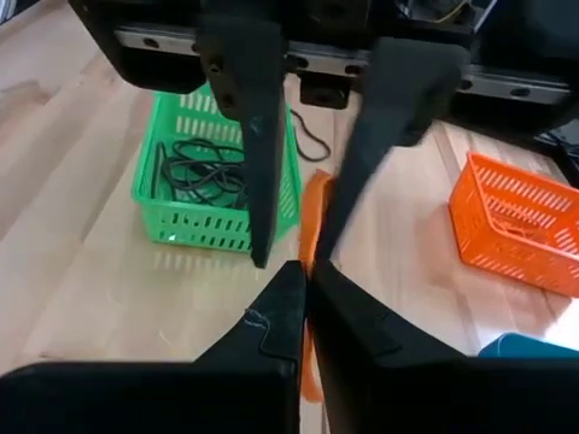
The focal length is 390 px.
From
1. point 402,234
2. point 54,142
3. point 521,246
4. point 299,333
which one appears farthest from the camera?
point 402,234

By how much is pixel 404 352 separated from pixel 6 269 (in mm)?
258

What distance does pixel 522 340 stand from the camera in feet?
0.791

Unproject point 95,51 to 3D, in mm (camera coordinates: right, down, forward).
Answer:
(-210, -179, 414)

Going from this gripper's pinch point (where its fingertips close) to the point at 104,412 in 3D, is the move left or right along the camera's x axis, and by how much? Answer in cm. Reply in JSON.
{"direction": "left", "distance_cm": 2.3}

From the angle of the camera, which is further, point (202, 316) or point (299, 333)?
point (202, 316)

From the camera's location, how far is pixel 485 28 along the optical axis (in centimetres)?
13.6

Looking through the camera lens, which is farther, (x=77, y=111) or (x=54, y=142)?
(x=77, y=111)

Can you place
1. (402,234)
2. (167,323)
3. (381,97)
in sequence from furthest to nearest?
(402,234) → (167,323) → (381,97)

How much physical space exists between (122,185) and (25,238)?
79 mm

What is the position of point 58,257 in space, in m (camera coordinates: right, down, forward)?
(-0.150, 0.026, 0.250)

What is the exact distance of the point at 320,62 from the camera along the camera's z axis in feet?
0.471

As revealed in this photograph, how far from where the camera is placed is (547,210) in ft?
1.413

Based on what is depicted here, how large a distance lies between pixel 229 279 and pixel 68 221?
12.0 cm

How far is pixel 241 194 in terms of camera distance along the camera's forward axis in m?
0.333

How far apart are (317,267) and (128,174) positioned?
0.260 metres

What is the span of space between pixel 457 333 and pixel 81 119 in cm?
36.3

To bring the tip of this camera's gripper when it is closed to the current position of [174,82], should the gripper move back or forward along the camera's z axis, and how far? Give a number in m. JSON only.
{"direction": "forward", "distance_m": 0.068}

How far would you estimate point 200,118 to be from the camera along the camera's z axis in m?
0.356

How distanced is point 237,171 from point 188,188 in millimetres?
51

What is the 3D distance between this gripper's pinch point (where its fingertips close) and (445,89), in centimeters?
7.5

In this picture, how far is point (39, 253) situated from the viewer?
0.247 m

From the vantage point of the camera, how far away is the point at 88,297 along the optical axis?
0.784ft

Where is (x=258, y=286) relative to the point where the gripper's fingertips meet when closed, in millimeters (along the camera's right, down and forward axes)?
(-29, 33, 175)

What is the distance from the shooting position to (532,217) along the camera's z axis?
43.7 cm

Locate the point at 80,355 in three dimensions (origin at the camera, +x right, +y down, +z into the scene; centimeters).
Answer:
(-11.8, 7.8, 21.6)

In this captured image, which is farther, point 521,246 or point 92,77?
point 92,77
